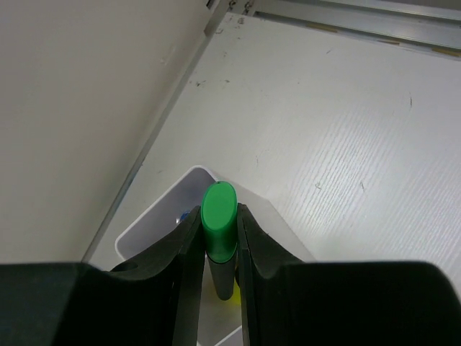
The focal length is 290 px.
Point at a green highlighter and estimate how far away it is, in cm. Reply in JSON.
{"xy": [218, 212], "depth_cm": 11.7}
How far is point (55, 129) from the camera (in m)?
0.315
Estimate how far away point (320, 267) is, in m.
0.033
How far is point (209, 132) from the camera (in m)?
0.366
